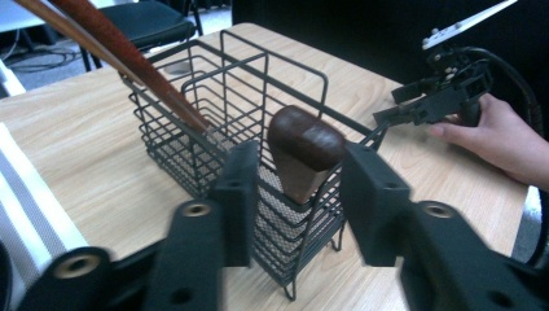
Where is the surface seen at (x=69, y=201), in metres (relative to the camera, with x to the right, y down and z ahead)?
(-0.204, 0.046, 0.278)

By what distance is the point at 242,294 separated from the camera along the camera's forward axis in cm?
22.6

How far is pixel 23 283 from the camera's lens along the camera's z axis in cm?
22.2

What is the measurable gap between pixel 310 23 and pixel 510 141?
4.389 feet

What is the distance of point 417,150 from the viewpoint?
1.198ft

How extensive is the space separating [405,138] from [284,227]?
0.226 meters

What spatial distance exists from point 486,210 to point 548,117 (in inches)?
35.08

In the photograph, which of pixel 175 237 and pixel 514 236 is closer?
pixel 175 237

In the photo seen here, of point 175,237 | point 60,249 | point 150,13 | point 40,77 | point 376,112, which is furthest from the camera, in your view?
point 40,77

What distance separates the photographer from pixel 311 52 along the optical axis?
559mm

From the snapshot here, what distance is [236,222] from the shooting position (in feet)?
0.253

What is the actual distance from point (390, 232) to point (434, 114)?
1.004ft

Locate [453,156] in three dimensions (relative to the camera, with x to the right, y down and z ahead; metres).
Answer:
(0.235, 0.001, 0.362)

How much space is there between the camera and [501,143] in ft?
1.032

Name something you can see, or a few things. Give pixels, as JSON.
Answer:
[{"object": "dark brown wooden handle", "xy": [304, 152]}]

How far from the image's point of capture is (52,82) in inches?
59.24

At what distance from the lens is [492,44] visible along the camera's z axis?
3.007 ft

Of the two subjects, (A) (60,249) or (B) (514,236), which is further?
(B) (514,236)
